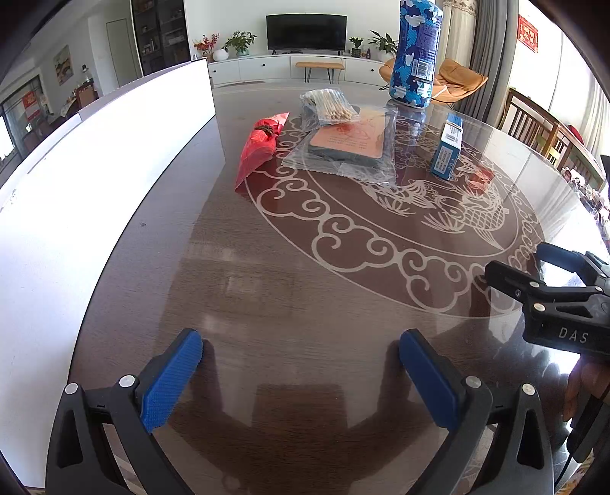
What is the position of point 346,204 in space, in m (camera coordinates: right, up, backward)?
(0.036, 0.045, -0.171)

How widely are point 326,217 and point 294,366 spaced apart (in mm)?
102

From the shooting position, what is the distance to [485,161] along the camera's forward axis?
24.2 centimetres

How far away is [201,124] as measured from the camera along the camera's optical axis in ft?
0.88

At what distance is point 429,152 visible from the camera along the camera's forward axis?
233 millimetres

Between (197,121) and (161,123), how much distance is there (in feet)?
0.29

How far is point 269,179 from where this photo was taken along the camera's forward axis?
7.45 inches

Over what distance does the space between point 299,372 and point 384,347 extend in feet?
0.15

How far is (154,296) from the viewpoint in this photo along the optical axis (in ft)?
0.42

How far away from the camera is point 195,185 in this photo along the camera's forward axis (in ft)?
0.62

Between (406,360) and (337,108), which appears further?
(337,108)

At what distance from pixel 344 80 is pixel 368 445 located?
2.90 meters

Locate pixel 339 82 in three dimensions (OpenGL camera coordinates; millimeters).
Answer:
(460, 2041, -2015)

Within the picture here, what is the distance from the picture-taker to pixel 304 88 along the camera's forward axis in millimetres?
379

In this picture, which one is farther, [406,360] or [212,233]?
[212,233]

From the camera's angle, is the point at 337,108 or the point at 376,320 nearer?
the point at 376,320

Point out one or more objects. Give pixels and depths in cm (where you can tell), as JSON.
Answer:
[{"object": "blue-white box", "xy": [447, 149], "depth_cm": 17.3}, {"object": "red packet", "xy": [257, 147], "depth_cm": 17.2}, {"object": "tall blue camouflage canister", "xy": [416, 53]}]

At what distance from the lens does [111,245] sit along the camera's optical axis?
147 mm
